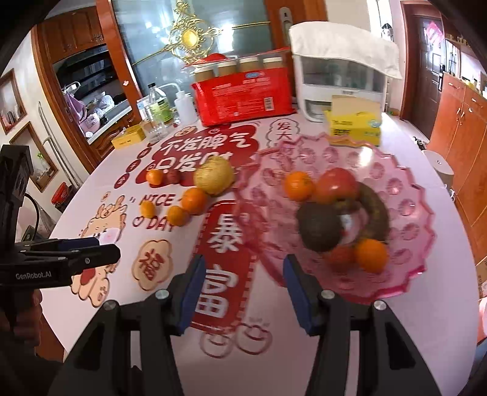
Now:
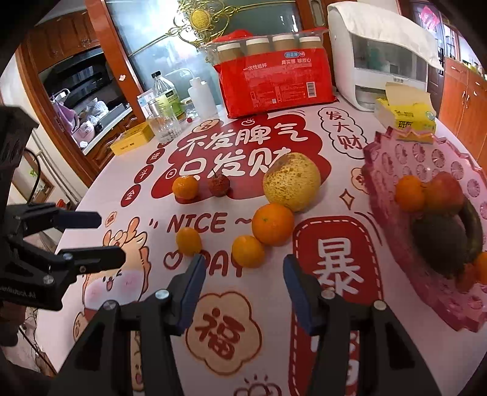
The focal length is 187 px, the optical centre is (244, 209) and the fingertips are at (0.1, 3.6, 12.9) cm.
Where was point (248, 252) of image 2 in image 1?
[173, 217]
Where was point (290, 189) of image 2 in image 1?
[204, 178]
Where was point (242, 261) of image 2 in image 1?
[170, 220]
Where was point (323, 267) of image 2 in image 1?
[218, 231]
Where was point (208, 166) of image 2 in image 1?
[175, 163]
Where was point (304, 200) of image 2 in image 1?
[215, 187]
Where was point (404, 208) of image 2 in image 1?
[290, 197]
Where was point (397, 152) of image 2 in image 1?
[302, 155]
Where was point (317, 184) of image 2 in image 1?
[224, 177]
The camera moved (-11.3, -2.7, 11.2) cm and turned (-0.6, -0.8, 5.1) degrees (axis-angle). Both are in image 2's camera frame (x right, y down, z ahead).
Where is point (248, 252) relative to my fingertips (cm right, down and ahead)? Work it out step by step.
Match in image 1: (173, 217)
Lens distortion: too large to triangulate
Estimated depth ≈ 17.7 cm
Right of the camera = (x − centre x) × depth ÷ focal length = (248 − 244) × 17.7 ÷ 187 = 0.4 cm
Down from the camera = (y − centre y) × depth ÷ focal length = (252 − 209) × 17.7 ÷ 187 = 4.1 cm
Offset = (right, down, depth) − fingertips = (0.4, 4.1, 17.7) − (0.1, 3.6, 12.9) = (0.3, 0.5, 4.8) cm
Between the fingers? no
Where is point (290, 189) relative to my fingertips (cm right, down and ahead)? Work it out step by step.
Match in image 1: (204, 178)
Lens distortion: small
With the camera's turn undone = (204, 178) rotated by (0.6, 0.8, -5.1) degrees = (204, 180)
Parallax in x = 204 − 290 = -86 px
Pixels from centre = 204 − 244 = -40 px
Depth = (focal length × move right − pixels from centre × move ahead) ÷ parallax = (187 × (-11.3) − (-40) × 11.2) ÷ (-86) = (-2113.1 − (-448)) ÷ (-86) = -1665.1 ÷ (-86) = 19.4 cm
Right of the camera ≈ 5.0 cm
Down from the camera ≈ -2.2 cm
Offset = (right, down, depth) − fingertips = (5.0, -2.2, 19.4) − (0.1, 3.6, 12.9) = (4.9, -5.8, 6.5) cm
Between the fingers? no
